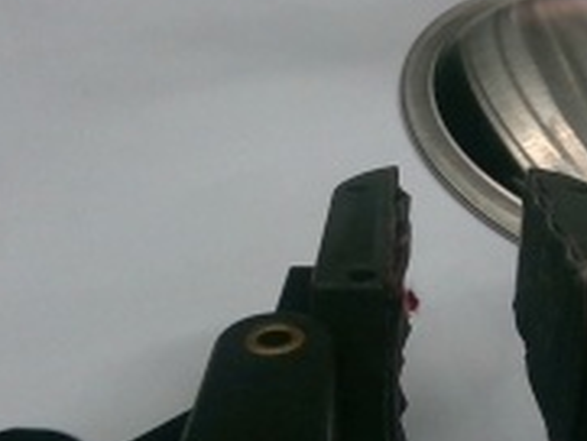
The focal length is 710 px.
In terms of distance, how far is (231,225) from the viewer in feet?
0.554

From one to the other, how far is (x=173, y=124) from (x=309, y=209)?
0.049 m

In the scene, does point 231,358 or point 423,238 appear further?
point 423,238

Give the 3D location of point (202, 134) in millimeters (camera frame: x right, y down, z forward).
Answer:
(-23, -23, 193)

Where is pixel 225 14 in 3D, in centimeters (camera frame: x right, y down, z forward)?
(-2.1, -6.8, 23.5)

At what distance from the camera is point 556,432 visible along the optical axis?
0.271 feet

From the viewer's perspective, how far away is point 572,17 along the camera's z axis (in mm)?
215

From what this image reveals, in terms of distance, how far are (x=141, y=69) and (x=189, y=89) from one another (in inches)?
0.71

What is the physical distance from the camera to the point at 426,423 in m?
0.131

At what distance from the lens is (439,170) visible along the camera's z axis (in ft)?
0.571

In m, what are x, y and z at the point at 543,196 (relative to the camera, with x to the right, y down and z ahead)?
(0.035, -0.003, 0.095)

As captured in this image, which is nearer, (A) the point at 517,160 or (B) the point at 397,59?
(A) the point at 517,160

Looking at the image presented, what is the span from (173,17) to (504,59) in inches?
4.21

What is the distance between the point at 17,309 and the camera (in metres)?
0.155

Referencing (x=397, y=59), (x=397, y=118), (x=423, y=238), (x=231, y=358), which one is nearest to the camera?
(x=231, y=358)

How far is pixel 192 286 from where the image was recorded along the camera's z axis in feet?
0.514

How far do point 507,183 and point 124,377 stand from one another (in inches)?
3.80

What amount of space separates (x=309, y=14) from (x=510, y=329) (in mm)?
134

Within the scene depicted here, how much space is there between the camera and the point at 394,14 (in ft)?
0.763

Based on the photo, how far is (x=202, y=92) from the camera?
0.206m

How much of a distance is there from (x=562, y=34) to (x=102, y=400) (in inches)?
6.49

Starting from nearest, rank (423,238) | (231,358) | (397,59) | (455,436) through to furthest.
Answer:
(231,358) < (455,436) < (423,238) < (397,59)

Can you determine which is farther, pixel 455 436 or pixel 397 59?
pixel 397 59
